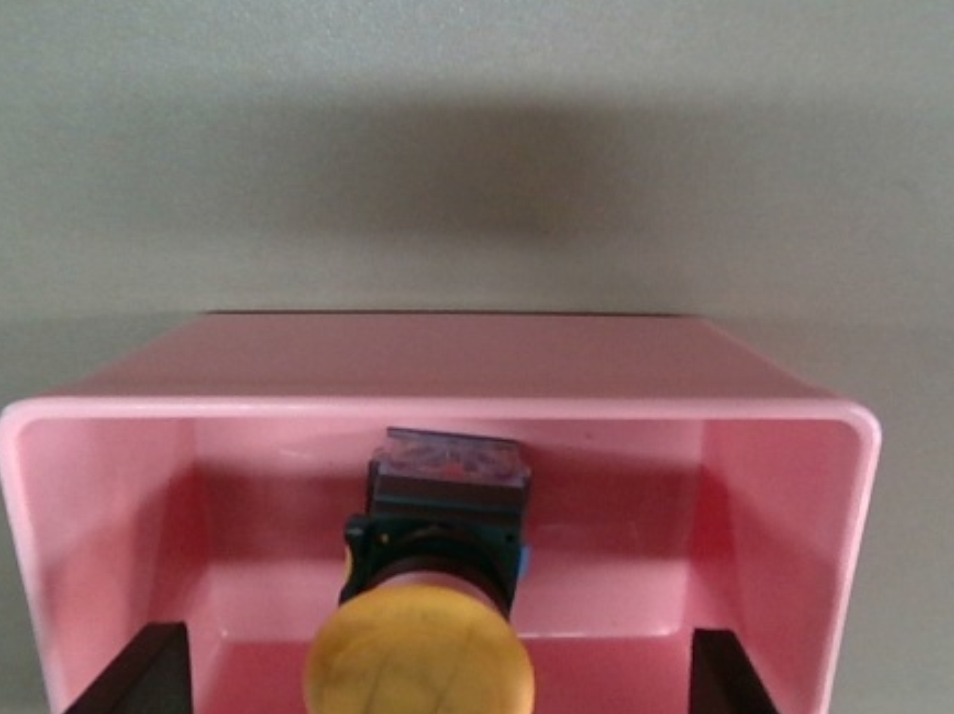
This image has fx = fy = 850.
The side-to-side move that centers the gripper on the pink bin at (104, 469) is 6.6cm to the left.
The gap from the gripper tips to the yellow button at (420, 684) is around 2.4cm.
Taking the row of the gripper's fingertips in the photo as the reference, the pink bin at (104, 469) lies above it.
